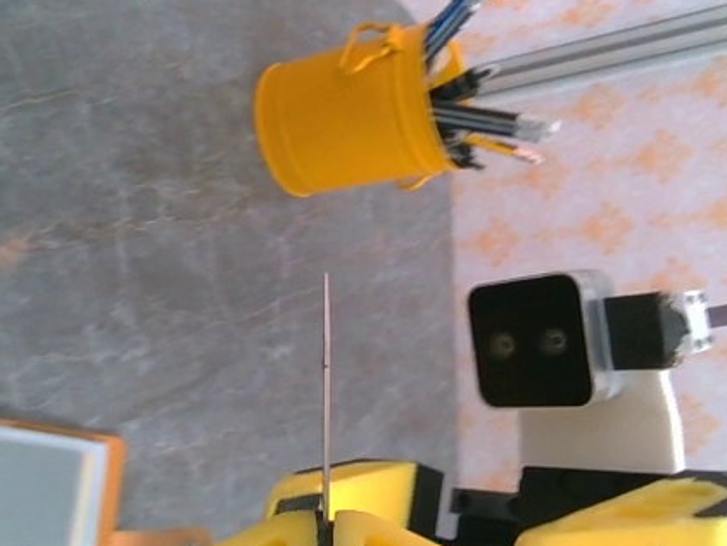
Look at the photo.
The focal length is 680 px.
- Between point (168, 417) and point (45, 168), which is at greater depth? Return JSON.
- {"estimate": "point (168, 417)"}
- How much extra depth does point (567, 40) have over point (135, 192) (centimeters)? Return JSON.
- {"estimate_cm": 46.1}
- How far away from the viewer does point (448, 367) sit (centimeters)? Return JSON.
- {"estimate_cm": 73.2}
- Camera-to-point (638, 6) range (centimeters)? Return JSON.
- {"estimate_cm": 73.3}
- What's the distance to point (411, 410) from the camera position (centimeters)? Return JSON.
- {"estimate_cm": 63.0}
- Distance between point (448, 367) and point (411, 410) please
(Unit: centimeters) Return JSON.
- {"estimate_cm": 11.4}
